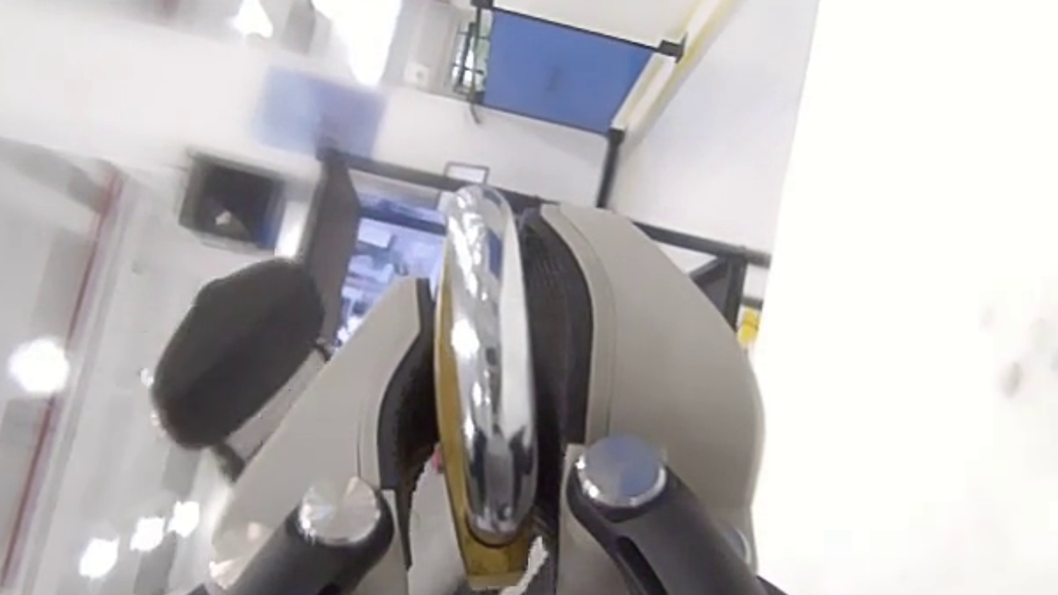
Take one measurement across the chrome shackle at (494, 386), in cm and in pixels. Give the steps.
Real size ≈ 1.2 cm
Endpoints: (436, 391), (534, 384)
Size in pixels = √((534 - 436)² + (391 - 384)²) = 98 px
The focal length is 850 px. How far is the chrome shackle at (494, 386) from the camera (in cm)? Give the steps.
Depth = focal length × real size / size in pixels = 850 × 1.2 / 98 = 10.4 cm
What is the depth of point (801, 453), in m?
0.46
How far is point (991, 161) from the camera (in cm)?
33.4
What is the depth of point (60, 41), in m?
3.31
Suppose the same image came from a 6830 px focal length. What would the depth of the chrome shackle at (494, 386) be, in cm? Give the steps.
Depth = focal length × real size / size in pixels = 6830 × 1.2 / 98 = 83.6 cm
